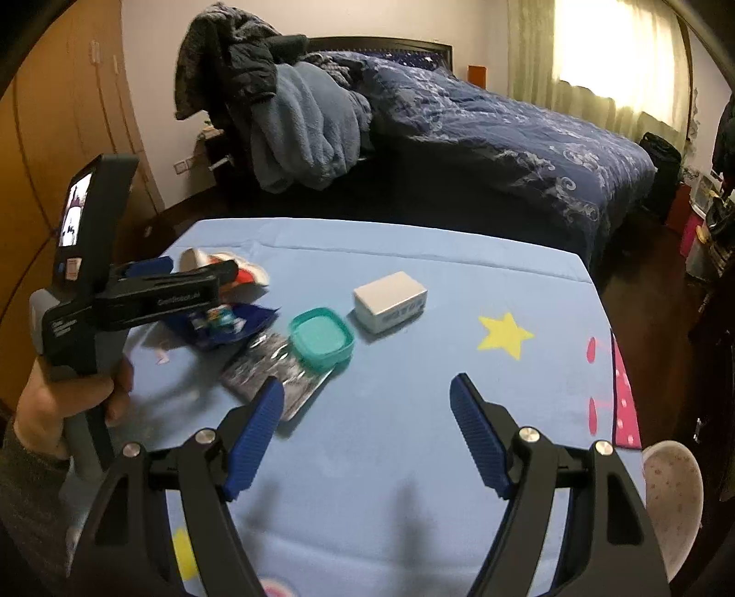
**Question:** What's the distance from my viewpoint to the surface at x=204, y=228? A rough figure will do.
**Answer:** 37cm.

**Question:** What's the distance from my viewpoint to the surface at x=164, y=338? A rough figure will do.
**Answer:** 22cm.

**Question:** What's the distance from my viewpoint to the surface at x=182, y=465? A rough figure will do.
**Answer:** 6cm.

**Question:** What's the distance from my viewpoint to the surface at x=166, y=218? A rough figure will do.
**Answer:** 161cm.

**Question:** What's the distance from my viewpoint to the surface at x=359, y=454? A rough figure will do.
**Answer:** 15cm.

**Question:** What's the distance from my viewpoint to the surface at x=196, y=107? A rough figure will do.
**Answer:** 61cm.

